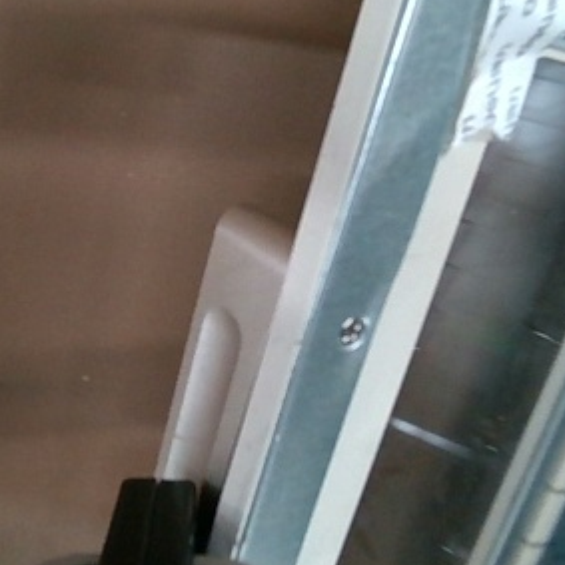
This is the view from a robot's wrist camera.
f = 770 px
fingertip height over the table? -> Approx. 0.075 m.
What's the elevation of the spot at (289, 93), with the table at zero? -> Approx. 0.000 m.
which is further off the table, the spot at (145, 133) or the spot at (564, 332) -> The spot at (564, 332).
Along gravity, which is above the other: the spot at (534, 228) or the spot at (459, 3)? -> The spot at (459, 3).
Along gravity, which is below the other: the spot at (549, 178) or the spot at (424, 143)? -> The spot at (549, 178).
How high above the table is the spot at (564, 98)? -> Approx. 0.023 m.
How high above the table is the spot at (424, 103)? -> Approx. 0.093 m.
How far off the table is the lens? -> Approx. 0.191 m.
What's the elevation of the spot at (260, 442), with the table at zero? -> Approx. 0.093 m.
